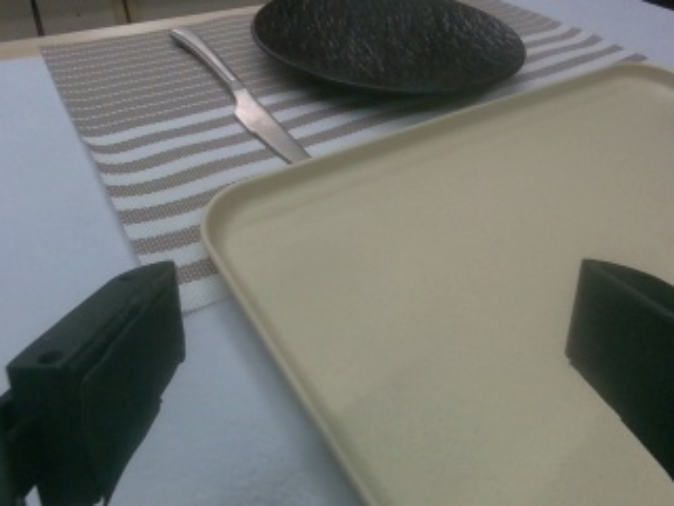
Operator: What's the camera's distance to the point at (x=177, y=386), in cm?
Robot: 16.5 centimeters.
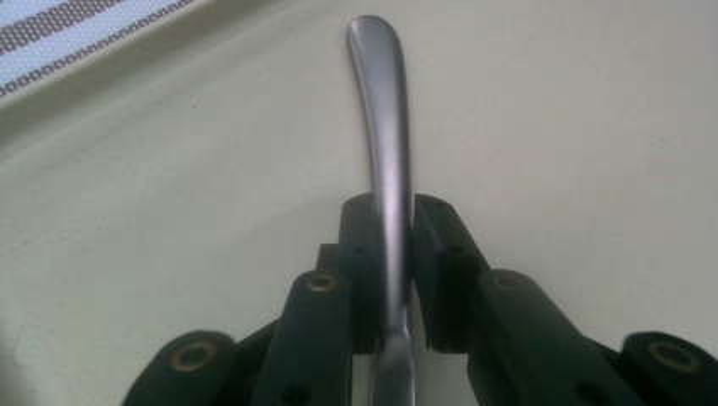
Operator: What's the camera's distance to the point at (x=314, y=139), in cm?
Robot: 12.3 centimeters.
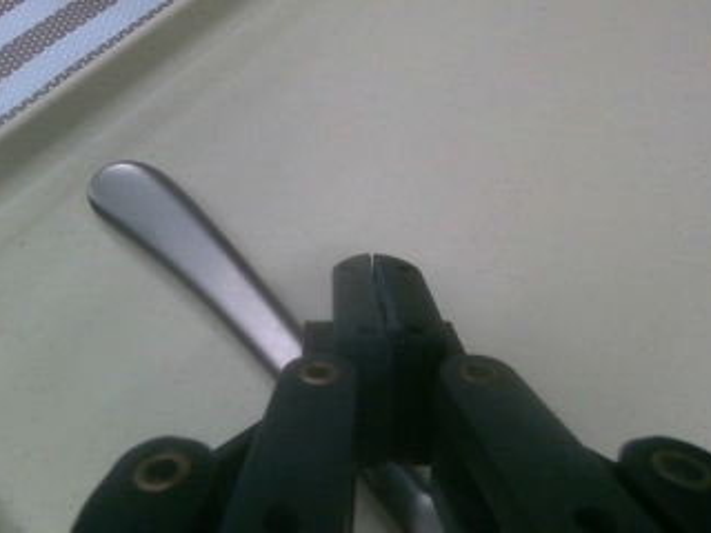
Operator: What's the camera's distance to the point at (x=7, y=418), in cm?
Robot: 10.2 centimeters.
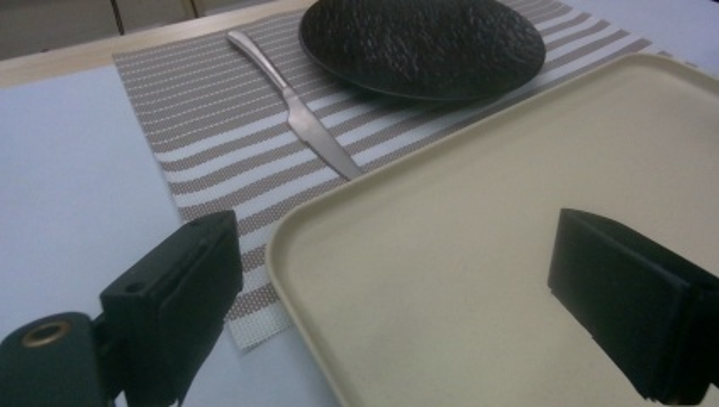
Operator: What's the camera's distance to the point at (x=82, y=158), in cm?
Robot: 23.8 centimeters.
